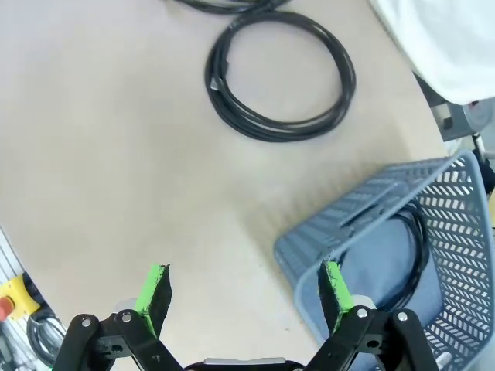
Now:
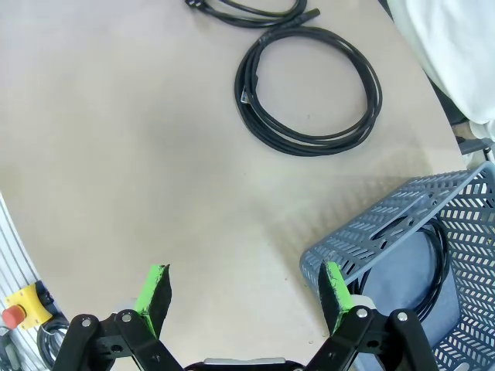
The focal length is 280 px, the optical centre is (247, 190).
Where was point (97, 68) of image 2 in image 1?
[71, 60]
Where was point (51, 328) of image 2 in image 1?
[39, 318]
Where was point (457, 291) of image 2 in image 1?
[439, 279]
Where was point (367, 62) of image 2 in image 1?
[342, 48]
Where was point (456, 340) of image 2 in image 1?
[439, 329]
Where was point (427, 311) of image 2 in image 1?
[407, 298]
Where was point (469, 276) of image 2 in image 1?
[451, 265]
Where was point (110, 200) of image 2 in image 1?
[86, 190]
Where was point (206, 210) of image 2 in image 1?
[178, 198]
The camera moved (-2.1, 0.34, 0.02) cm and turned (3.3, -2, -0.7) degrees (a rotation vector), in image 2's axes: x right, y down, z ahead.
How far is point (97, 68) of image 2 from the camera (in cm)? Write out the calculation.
Match in image 1: (71, 60)
Lens distortion: too large to triangulate
Depth ~ 28.2 cm
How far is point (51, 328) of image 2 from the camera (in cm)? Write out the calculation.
Match in image 1: (39, 318)
Lens distortion: too large to triangulate
Depth ~ 39.7 cm
